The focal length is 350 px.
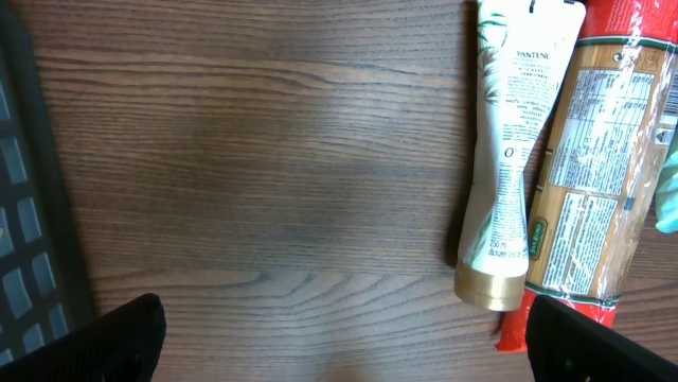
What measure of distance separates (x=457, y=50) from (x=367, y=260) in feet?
0.565

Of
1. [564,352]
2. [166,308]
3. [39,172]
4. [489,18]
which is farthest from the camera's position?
[166,308]

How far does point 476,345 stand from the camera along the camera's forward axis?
0.998ft

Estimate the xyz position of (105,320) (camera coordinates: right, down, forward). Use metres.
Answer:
(-0.052, 0.028, 0.075)

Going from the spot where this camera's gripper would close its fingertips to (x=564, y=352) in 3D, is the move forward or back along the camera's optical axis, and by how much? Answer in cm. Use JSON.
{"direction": "back", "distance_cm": 2.3}

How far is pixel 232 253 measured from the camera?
27.4 centimetres

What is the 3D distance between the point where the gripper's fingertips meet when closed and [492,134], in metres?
0.176

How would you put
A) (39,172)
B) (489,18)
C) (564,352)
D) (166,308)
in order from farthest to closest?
(166,308), (39,172), (489,18), (564,352)

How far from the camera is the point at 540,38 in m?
0.219

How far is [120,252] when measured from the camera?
270 millimetres

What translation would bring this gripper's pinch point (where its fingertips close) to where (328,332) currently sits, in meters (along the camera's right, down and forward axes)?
(-0.009, 0.087, 0.199)

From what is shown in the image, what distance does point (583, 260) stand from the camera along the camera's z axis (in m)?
0.249

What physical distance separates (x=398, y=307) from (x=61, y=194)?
277mm

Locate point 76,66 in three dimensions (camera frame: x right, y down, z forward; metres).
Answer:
(-0.184, -0.088, 0.237)

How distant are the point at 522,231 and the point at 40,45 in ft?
1.150

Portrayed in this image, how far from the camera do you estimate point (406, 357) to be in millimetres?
304

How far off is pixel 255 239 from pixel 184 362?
132mm

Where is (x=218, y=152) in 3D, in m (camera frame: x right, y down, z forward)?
(-0.090, -0.030, 0.255)

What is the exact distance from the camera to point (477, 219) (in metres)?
0.239

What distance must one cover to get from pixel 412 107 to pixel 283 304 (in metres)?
0.188

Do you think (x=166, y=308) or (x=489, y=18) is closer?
(x=489, y=18)

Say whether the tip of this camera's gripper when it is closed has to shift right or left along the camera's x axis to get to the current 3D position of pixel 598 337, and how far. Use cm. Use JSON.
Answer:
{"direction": "right", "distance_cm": 5.3}

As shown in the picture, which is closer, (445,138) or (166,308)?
(445,138)

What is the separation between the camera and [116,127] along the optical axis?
24.8cm

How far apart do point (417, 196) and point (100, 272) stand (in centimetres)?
26.0

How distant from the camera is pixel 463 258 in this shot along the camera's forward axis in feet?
0.806

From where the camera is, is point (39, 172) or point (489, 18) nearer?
point (489, 18)
